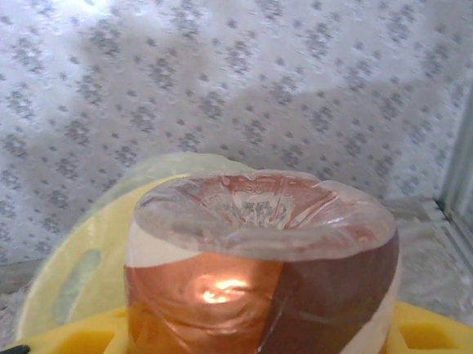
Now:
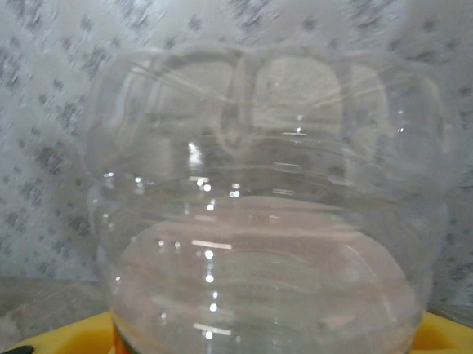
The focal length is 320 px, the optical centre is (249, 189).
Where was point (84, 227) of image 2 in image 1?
[62, 201]
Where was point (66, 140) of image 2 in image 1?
[23, 125]
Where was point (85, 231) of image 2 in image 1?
[64, 203]
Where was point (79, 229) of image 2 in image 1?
[59, 203]
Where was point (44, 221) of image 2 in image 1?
[28, 203]
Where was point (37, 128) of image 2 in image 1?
out of view
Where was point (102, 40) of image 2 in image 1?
[22, 30]
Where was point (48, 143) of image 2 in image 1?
[9, 131]
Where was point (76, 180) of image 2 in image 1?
[42, 158]
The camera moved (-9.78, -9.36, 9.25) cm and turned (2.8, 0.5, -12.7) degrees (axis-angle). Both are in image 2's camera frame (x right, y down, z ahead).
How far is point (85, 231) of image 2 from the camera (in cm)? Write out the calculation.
Match in image 1: (64, 203)
Lens distortion: small
With the camera's turn undone = (64, 203) rotated by (-2.8, -0.5, 12.7) degrees = (60, 177)
Shift in y = 177 - 231 = -54 px
Pixels from centre = 177 - 189 = -12 px
Depth = (focal length × move down - pixels from centre × move ahead) / shift = (320 × (-9.36) - (-12) × 9.25) / (-54) = (-2995.2 - (-111)) / (-54) = -2884.2 / (-54) = 53.4 cm
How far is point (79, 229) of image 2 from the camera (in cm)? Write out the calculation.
Match in image 1: (59, 203)
Lens distortion: small
With the camera's turn undone = (59, 203) rotated by (-2.8, -0.5, 12.7) degrees = (55, 176)
Shift in y = 176 - 229 = -53 px
Pixels from centre = 176 - 189 = -13 px
Depth = (focal length × move down - pixels from centre × move ahead) / shift = (320 × (-9.36) - (-13) × 9.25) / (-53) = (-2995.2 - (-120.25)) / (-53) = -2874.95 / (-53) = 54.2 cm
